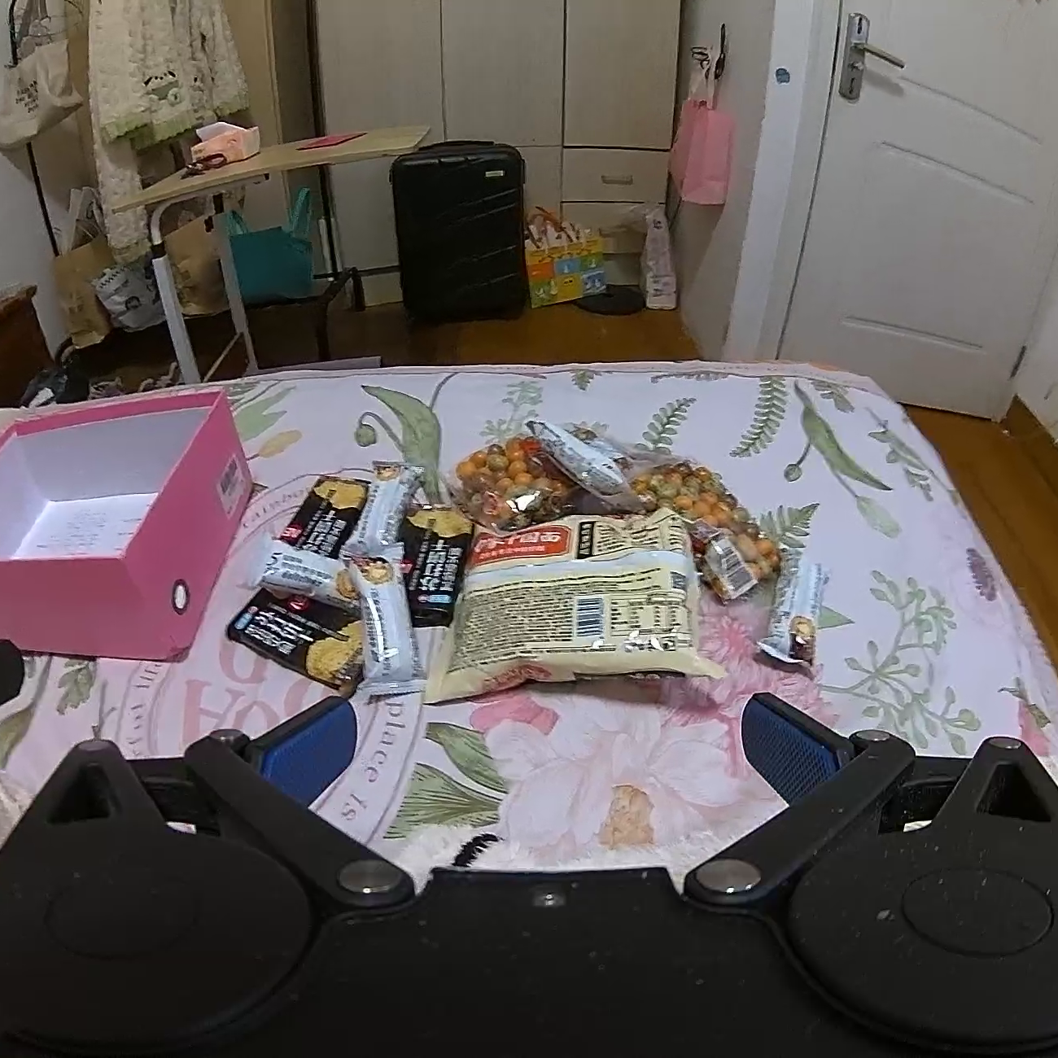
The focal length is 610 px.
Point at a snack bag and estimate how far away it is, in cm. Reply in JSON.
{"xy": [580, 596], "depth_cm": 36.9}
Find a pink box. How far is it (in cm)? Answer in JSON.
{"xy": [88, 534], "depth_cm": 47.6}
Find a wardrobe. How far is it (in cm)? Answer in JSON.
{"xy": [571, 82], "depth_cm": 135.6}
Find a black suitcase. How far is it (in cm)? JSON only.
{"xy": [458, 196], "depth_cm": 139.6}
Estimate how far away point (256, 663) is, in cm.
39.0
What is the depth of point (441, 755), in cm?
35.1
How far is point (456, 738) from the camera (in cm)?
35.9
